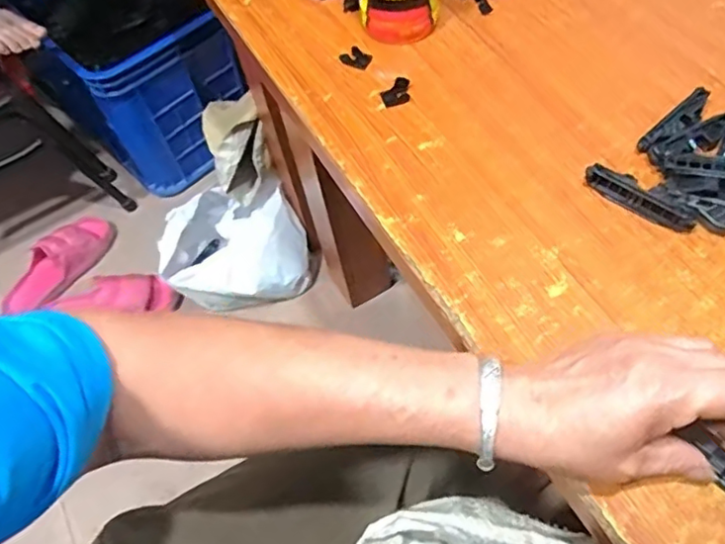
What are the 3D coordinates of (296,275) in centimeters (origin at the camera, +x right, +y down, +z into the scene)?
(-11.4, 0.6, 107.0)

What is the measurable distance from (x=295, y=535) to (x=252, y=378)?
0.604 feet

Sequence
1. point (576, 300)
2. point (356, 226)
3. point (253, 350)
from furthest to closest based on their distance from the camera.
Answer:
1. point (356, 226)
2. point (576, 300)
3. point (253, 350)

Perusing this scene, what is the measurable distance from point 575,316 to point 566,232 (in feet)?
0.22

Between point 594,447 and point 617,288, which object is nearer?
point 594,447

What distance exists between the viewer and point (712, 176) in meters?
0.42

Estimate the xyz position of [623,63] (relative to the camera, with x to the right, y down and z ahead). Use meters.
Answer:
(0.227, -0.181, 0.513)

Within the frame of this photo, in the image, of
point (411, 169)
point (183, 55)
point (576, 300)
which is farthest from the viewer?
point (183, 55)

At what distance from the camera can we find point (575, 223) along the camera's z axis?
424mm

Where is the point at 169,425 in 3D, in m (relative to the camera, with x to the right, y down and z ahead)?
(-0.094, 0.076, 0.306)

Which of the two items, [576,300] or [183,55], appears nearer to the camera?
[576,300]

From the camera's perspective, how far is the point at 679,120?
44.7 centimetres

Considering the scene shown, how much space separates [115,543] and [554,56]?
20.81 inches

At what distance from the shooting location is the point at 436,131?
488 mm

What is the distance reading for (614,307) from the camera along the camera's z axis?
0.39m

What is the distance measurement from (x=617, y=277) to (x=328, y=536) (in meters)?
0.28

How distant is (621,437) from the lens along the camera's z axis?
287 mm

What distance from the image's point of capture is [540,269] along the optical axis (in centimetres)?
41.0

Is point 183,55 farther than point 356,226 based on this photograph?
Yes

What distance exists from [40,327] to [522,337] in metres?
0.27

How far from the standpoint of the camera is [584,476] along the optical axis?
0.994ft

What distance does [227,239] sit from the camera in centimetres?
104.7

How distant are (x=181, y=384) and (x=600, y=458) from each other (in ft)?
0.69
